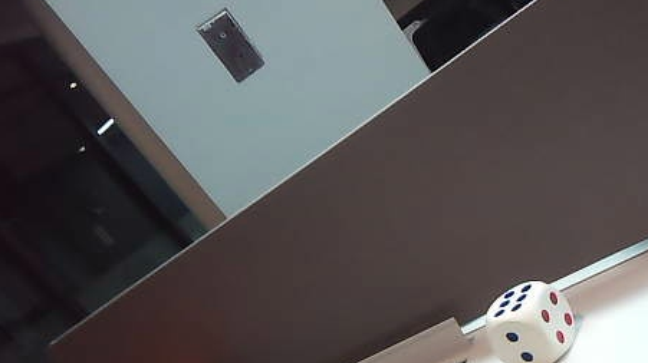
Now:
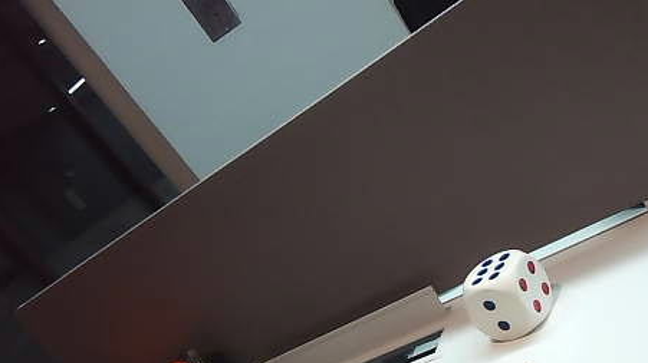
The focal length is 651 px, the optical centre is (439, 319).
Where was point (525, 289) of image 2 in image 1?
[547, 320]
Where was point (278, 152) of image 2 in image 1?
[302, 190]
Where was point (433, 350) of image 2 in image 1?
out of view
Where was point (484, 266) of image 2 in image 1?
[506, 297]
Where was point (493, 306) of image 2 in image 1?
[516, 337]
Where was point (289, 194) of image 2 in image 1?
[313, 230]
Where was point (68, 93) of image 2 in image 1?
[97, 135]
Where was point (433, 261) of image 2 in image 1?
[453, 295]
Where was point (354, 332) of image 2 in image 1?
out of view
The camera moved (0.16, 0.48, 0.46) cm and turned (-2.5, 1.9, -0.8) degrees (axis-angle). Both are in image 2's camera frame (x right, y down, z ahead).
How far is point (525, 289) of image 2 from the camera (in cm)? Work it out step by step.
Match in image 1: (547, 320)
Lens distortion: small
Without the rotation = (547, 320) rotated by (2.5, -1.9, 0.8) degrees = (525, 293)
Parallax in y = 293 - 289 = 4 px, too small to triangulate
Depth ~ 75.7 cm
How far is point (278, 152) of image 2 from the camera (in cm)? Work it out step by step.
Match in image 1: (302, 190)
Lens distortion: small
Without the rotation = (302, 190) rotated by (2.5, -1.9, 0.8) degrees = (280, 157)
Parallax in y = 157 - 152 = 5 px, too small to triangulate
Depth ~ 89.1 cm
